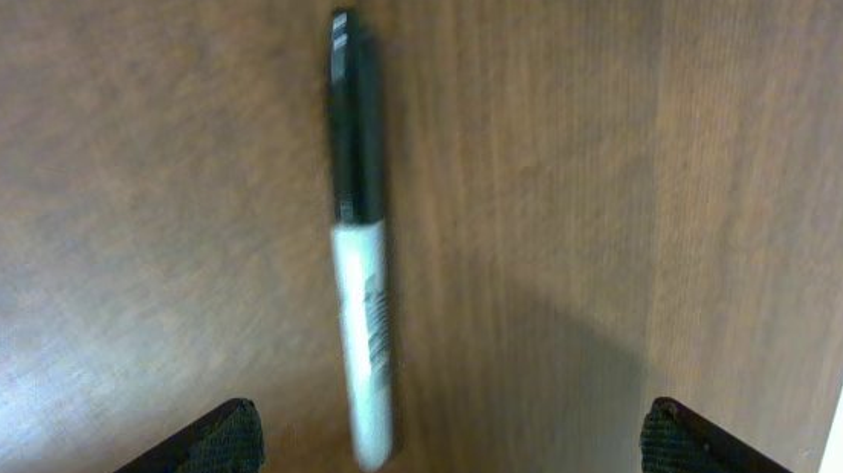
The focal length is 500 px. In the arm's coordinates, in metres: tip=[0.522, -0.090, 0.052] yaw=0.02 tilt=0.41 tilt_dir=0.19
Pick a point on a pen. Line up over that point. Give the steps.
Pen: at (353, 86)
Spot straight below the gripper: (375, 290)
Gap right in the image ≈ -0.003 m
Gap up in the image ≈ 0.057 m
Image right, in the arm's axes = (cos(yaw), sin(yaw)) = (cos(0.02), sin(0.02)) = (1.000, 0.020)
Image up, in the arm's axes = (-sin(yaw), cos(yaw)) = (-0.020, 1.000)
Move = gap right · image right + gap up · image up = -0.003 · (1.000, 0.020) + 0.057 · (-0.020, 1.000) = (-0.004, 0.057) m
Goal = tip + move = (0.522, -0.090) + (-0.004, 0.057) = (0.518, -0.033) m
Distance to move = √((-0.004)² + 0.057²) = 0.057 m
Lined up before moving (within 0.02 m)? 0.057 ≥ 0.02, so no
